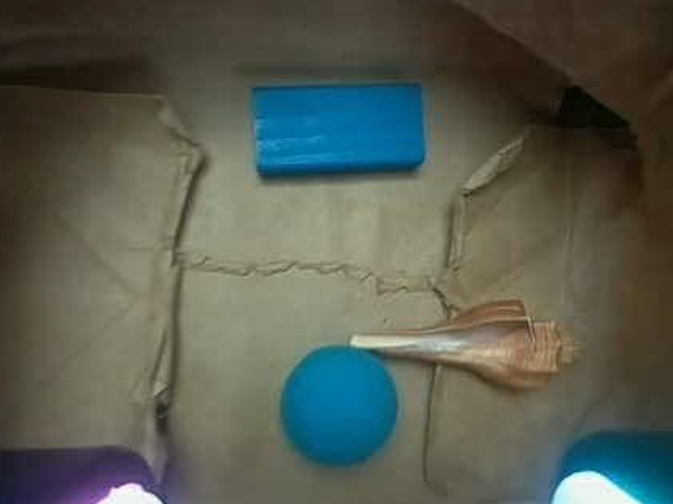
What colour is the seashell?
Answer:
The seashell is brownish orange with paler, whitish parts.
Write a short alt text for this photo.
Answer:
Overhead view of a few small objects resting on crumpled brown paper.
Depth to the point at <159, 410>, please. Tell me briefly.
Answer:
Around 0.183m.
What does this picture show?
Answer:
A blue rectangular block, a blue ball and a long spiral seashell lie on creased brown paper, with parts of the gripper at the bottom corners.
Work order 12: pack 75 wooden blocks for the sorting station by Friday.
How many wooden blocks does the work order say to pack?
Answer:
75 wooden blocks
